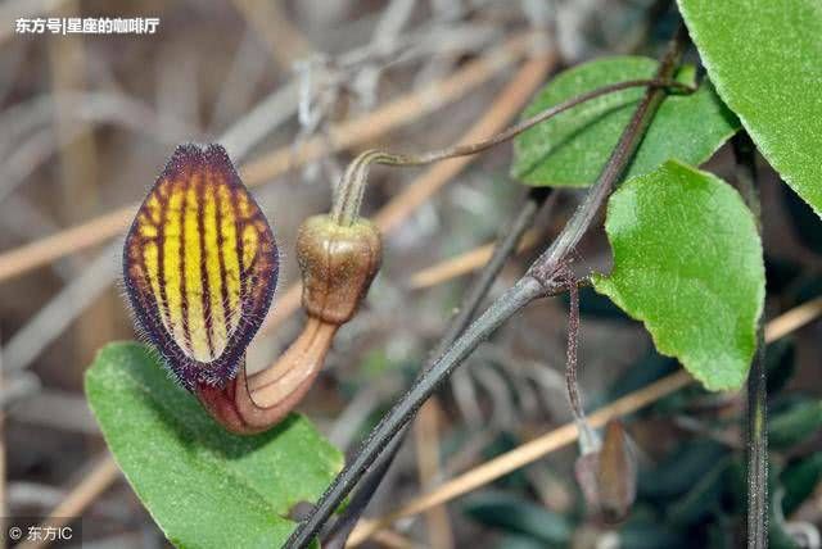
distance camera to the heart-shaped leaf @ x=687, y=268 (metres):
0.14
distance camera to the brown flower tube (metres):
0.15
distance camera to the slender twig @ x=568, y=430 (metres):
0.18
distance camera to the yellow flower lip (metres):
0.14
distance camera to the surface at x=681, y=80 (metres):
0.16
